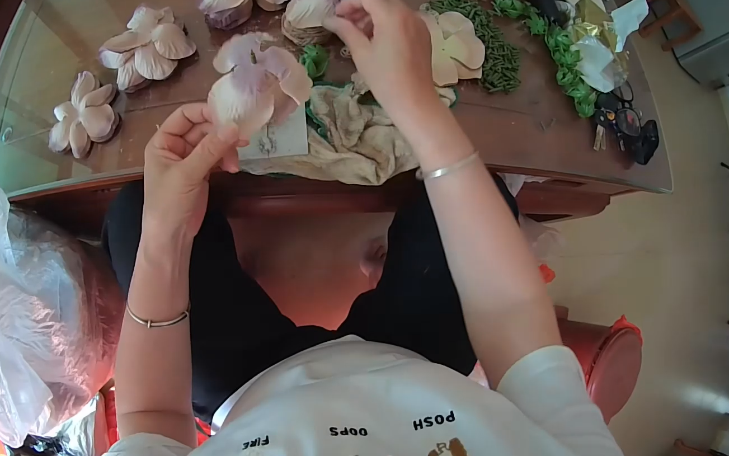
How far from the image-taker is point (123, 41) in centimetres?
26.6

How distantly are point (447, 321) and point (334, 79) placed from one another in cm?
31.4

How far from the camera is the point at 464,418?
19.9 cm

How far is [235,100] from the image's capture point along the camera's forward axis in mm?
234

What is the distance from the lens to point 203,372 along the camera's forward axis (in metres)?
0.398

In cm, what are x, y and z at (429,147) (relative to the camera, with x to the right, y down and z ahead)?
(5.5, -6.8, 28.1)

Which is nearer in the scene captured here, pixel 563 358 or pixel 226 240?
pixel 563 358

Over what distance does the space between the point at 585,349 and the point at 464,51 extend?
69.4 cm

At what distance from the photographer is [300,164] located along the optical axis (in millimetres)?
347

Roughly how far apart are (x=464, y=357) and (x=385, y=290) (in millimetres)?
161

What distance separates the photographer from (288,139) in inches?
13.12

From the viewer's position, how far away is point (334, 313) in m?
0.856

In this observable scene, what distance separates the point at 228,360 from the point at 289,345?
0.289 feet

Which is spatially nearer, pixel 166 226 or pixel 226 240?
pixel 166 226

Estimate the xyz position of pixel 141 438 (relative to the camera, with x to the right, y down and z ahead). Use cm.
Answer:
(-18.6, 17.5, 20.3)

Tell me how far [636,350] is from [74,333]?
111.0 centimetres

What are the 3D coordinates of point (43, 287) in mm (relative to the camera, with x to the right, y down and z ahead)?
(-321, 50, 229)

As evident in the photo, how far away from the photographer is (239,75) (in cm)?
22.4

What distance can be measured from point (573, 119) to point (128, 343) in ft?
2.038

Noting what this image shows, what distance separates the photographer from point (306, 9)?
0.998 ft
